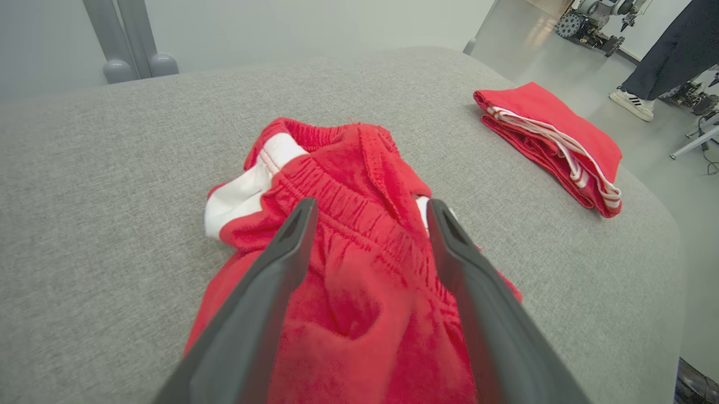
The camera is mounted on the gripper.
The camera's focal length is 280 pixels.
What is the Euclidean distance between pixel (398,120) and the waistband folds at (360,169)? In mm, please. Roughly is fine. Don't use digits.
one hundred sixty-eight millimetres
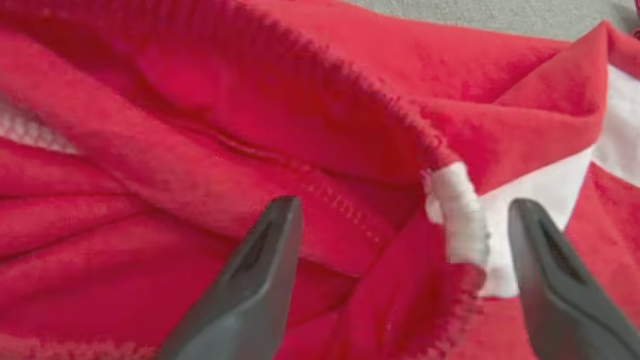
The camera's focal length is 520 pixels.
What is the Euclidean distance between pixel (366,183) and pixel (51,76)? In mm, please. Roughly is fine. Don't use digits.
seventy-two millimetres
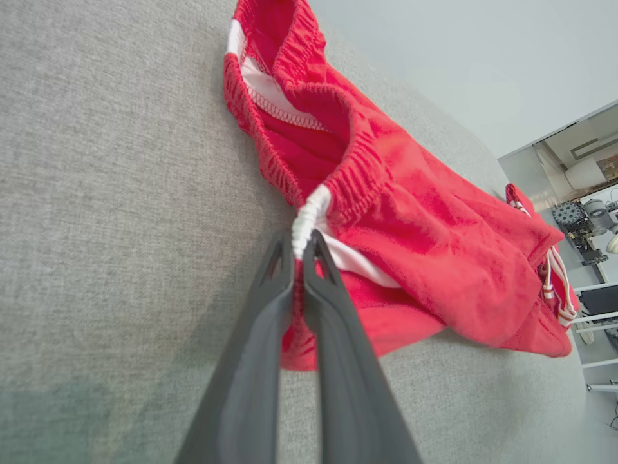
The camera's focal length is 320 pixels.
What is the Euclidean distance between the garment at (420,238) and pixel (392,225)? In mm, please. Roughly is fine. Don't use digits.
twenty-two millimetres
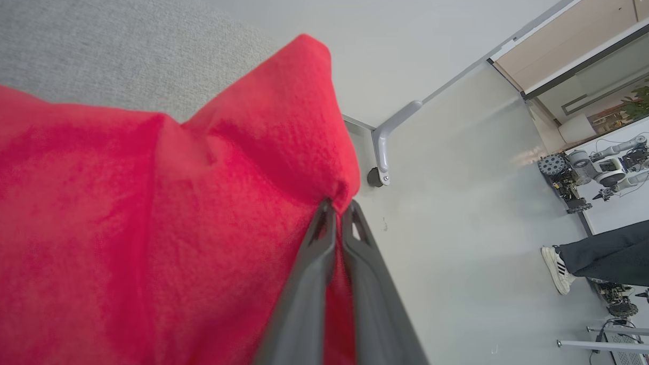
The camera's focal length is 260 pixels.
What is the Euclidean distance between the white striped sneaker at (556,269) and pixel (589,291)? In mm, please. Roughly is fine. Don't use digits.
seven hundred seventy-six millimetres
